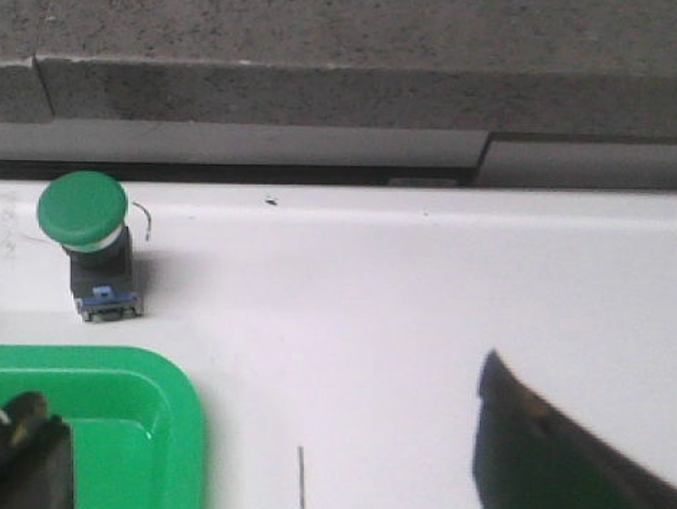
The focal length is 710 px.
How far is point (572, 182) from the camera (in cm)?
40.6
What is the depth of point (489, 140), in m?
0.379
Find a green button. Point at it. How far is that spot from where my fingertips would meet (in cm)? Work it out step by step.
Where the fingertips would meet: at (271, 439), depth ≈ 11.7 cm
Green button: at (82, 206), depth ≈ 30.0 cm
Forward = object depth - fingertip depth = 30.0 - 11.7 = 18.3 cm
Right of the fingertips ≈ -7.5 cm
Down from the fingertips ≈ -4.8 cm
Total distance = sqrt(forward^2 + right^2 + down^2) = sqrt(18.3^2 + (-7.5)^2 + (-4.8)^2) = 20.4 cm
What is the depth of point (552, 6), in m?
0.352
